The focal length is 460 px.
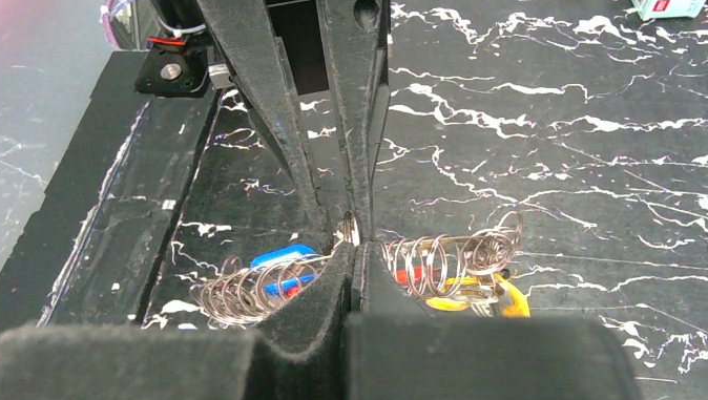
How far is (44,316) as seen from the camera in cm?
34.6

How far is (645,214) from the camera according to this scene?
1.098ft

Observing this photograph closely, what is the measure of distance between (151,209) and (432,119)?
0.25 metres

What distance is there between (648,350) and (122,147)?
44.6 cm

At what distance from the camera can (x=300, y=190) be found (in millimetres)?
156

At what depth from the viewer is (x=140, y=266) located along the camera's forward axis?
1.189 feet

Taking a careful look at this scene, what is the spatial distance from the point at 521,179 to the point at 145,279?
0.30 metres

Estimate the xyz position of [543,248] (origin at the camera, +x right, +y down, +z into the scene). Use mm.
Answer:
(142, 36, 331)

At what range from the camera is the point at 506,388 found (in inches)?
1.18

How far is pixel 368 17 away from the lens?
14.2 cm

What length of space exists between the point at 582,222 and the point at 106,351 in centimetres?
36.0

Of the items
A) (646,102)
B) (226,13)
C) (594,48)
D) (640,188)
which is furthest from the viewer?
(594,48)

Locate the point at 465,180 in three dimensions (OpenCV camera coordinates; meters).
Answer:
(0.092, -0.016, 0.366)

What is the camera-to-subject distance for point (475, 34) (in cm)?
44.5

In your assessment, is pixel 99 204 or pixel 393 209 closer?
pixel 393 209

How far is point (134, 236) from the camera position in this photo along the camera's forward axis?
375 mm

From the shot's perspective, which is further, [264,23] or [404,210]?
[404,210]

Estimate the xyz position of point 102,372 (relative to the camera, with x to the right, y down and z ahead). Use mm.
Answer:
(-17, 12, 32)

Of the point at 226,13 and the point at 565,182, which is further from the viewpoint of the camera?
the point at 565,182

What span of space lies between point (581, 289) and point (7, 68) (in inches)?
22.94

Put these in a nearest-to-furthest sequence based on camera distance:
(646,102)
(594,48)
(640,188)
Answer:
(640,188)
(646,102)
(594,48)

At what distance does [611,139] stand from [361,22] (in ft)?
1.03

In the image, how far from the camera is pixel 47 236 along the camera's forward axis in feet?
1.25
